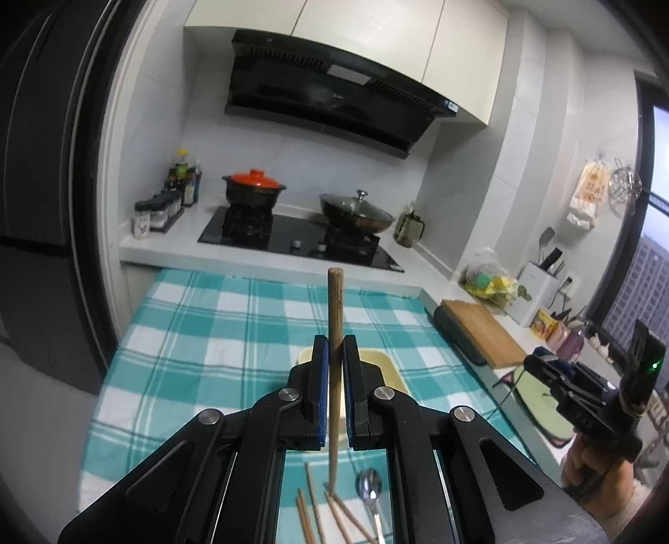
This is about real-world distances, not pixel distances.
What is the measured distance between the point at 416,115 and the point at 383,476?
1.220m

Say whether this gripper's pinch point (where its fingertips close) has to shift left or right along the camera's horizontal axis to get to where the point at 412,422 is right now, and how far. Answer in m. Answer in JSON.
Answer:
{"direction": "right", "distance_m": 0.022}

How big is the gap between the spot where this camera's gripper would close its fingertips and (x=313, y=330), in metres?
0.494

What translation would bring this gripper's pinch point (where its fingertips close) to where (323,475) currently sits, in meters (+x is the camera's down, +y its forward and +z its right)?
(0.264, 0.175, -0.012)

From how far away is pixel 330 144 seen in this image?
1105 millimetres

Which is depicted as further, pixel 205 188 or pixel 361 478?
pixel 205 188

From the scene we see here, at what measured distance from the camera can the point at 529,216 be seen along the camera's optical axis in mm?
827

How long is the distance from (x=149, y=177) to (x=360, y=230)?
0.811 metres

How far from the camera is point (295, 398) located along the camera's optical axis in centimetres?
7.4

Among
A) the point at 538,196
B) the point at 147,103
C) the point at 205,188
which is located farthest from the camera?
the point at 205,188

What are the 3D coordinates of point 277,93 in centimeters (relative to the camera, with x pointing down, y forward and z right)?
(-71.7, 81.2, -21.5)

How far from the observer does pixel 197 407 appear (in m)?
0.342

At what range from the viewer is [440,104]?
767mm

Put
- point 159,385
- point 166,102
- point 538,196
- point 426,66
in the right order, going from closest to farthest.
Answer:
point 159,385 → point 166,102 → point 426,66 → point 538,196

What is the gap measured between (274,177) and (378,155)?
52.1cm

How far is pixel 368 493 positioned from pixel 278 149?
1.232 m

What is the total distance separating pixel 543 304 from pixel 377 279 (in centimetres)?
73.2

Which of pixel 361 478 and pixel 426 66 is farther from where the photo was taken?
pixel 426 66

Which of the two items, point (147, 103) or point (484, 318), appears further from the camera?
point (484, 318)

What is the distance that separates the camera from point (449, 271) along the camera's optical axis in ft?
3.438

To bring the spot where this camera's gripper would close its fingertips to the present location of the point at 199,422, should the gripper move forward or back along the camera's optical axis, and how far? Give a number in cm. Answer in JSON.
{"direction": "back", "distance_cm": 7.5}

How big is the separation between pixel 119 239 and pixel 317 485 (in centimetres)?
77.1

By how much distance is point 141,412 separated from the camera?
283 millimetres

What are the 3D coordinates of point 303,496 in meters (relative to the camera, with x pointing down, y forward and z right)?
(0.308, 0.263, -0.041)

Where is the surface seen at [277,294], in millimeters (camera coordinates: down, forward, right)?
(48, 696, -150)

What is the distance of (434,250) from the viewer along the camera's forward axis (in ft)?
3.827

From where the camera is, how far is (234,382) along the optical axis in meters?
0.415
